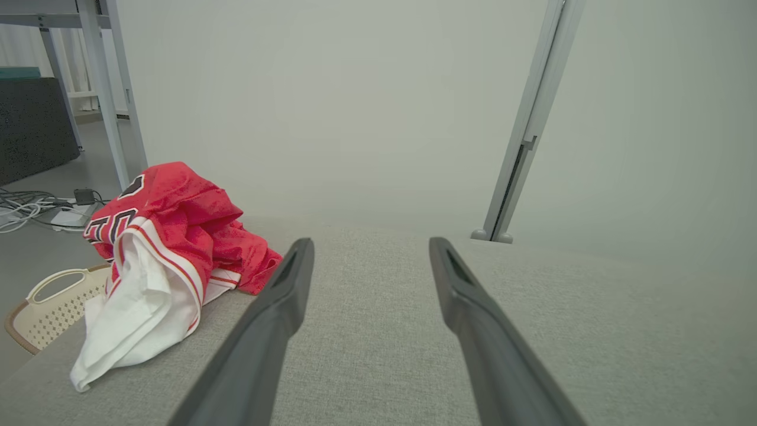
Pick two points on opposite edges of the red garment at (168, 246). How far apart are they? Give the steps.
True size ~ 15.2 cm
Edges: (122, 193), (213, 298)
Apparent size = sqrt((213 - 122)**2 + (298 - 193)**2) = 139 px
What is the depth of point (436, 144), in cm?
72.4
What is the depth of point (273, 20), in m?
0.63
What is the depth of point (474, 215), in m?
0.80
